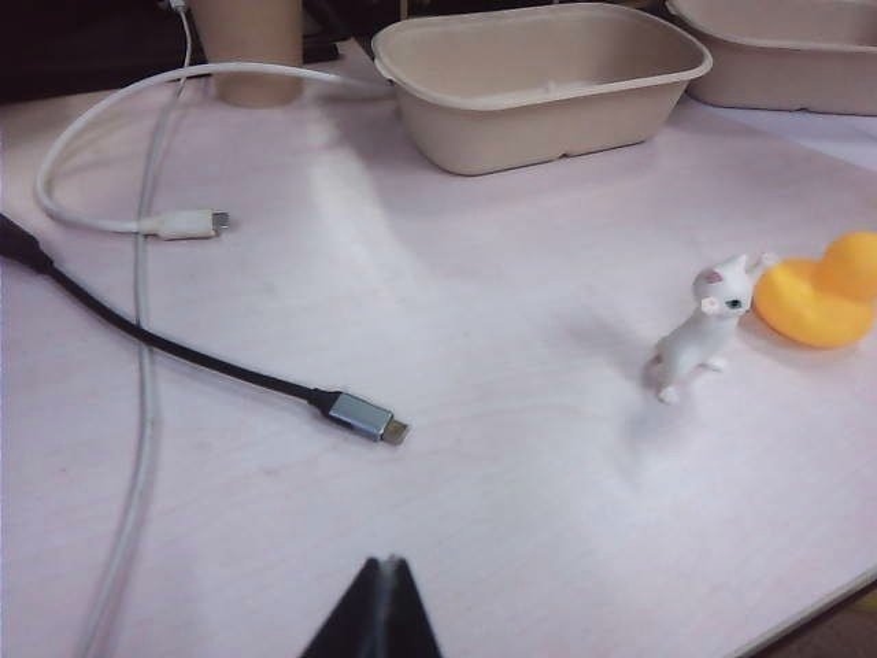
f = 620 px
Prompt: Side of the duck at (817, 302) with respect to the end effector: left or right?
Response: Confirmed: right.

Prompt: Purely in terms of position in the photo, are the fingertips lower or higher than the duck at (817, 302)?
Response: In the photo, the fingertips appear lower than the duck at (817, 302).

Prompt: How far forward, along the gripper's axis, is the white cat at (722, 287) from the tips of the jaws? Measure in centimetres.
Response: About 12.7 centimetres.

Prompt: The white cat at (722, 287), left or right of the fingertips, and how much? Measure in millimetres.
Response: My estimate is 100 millimetres to the right.

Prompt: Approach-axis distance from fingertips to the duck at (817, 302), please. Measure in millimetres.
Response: Around 160 millimetres forward.

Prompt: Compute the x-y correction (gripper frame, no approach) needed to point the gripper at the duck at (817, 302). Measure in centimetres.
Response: Go 15.3 centimetres to the right and 3.1 centimetres down.

